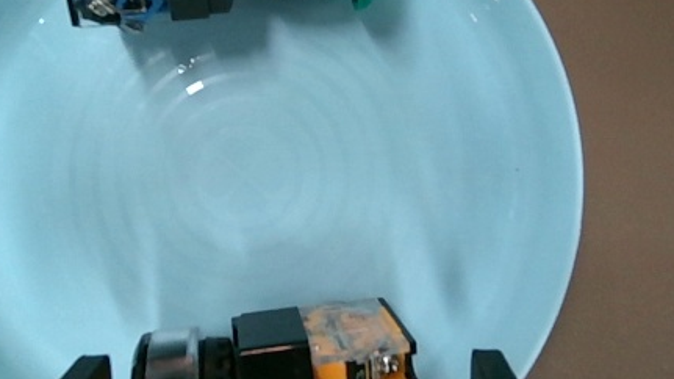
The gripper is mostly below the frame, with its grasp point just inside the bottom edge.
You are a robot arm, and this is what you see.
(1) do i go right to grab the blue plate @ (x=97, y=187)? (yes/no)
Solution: No
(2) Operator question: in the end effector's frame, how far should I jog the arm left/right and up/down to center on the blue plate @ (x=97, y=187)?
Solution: 58 mm to the left, then 46 mm up
